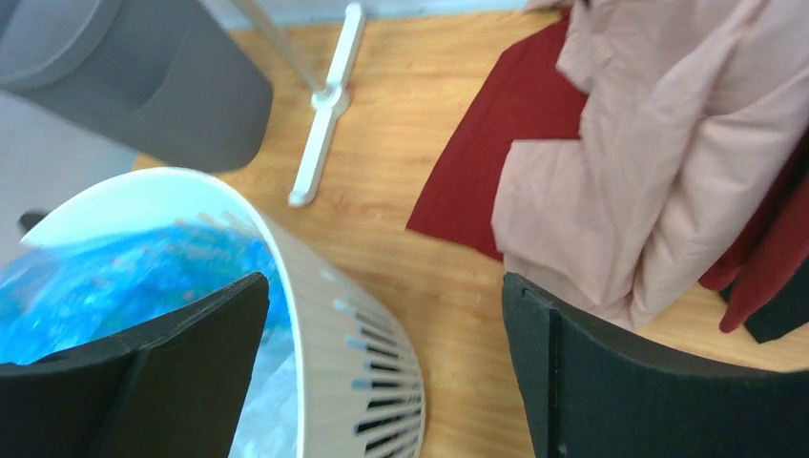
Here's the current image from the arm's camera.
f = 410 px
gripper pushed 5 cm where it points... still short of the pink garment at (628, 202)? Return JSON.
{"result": true}
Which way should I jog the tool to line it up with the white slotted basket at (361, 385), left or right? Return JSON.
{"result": "left"}
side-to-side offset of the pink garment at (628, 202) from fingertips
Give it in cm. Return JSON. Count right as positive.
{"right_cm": 13.8}
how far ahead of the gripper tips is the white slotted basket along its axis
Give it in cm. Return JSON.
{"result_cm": 1.5}
